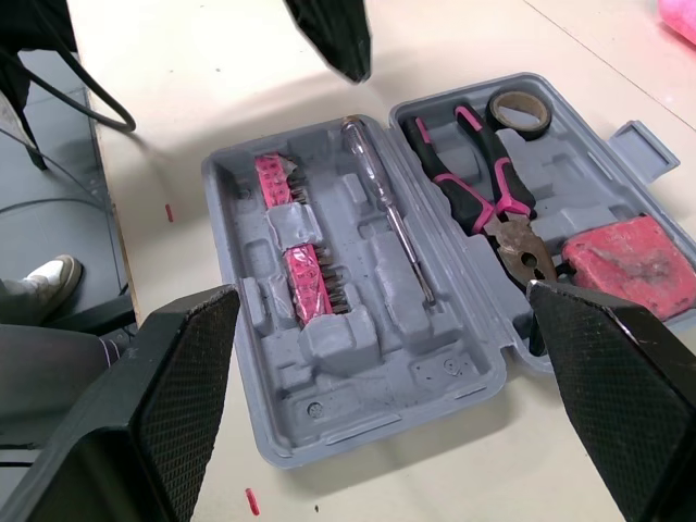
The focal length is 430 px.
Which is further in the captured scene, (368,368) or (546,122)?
(546,122)

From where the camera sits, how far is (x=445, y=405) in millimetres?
194

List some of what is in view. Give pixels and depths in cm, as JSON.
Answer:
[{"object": "thin metal-shafted screwdriver", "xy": [392, 212], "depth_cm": 25.9}, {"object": "tape roll", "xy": [518, 108], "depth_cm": 30.5}, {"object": "blocky pink-red tape measure", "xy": [631, 268], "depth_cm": 22.2}]

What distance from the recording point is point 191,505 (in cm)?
7.0

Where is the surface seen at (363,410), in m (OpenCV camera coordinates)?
(0.007, 0.069, 0.202)

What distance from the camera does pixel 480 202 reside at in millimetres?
253

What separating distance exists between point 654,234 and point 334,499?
0.218 meters

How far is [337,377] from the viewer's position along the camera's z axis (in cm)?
21.3

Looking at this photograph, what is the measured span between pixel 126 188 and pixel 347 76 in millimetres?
186

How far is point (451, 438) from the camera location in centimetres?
20.3

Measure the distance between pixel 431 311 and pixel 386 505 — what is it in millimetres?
93

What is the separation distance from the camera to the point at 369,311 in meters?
0.226

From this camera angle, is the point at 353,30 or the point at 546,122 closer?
the point at 353,30

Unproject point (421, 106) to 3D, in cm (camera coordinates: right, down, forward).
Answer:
(5.1, -11.2, 30.2)

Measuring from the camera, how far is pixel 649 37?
36.5cm

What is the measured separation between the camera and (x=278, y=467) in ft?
0.611

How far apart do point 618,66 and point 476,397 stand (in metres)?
0.311

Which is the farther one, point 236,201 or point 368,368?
point 236,201
